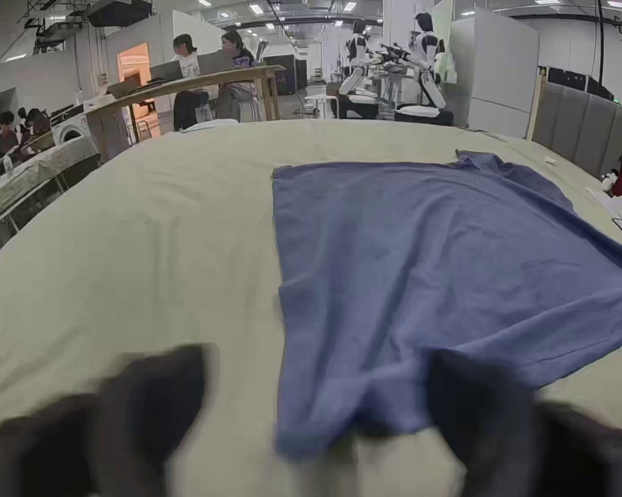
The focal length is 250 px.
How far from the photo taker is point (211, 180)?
1.493 feet

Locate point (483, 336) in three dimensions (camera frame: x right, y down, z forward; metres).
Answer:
(0.133, 0.070, 0.159)

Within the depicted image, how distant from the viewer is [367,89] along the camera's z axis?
136.39 inches

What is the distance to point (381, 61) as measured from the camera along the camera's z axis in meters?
2.699

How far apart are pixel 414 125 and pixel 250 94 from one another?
1.962 m

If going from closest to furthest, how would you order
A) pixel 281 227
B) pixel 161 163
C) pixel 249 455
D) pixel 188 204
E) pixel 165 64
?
pixel 249 455, pixel 281 227, pixel 188 204, pixel 161 163, pixel 165 64

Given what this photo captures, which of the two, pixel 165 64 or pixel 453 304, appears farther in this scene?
pixel 165 64

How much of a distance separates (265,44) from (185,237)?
201.7 cm

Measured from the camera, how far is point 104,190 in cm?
48.2

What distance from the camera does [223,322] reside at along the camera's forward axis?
8.21 inches

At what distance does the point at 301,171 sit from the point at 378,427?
424mm

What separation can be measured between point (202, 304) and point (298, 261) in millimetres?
108

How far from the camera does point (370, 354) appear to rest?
0.165 meters

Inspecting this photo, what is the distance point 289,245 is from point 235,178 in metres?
0.244

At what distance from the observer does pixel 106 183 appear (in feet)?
1.738

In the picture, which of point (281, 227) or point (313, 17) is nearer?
point (281, 227)

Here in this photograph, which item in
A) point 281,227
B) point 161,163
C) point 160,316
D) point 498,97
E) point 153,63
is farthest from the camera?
point 153,63

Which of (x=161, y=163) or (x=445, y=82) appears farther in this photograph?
(x=445, y=82)

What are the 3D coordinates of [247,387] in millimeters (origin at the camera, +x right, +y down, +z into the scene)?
(-46, 102, 163)

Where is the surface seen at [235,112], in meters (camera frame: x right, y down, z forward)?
(-0.712, -1.270, 2.077)

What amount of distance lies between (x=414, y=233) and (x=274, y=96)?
2.286m

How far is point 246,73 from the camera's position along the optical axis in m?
1.383

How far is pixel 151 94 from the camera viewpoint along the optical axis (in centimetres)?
138.7
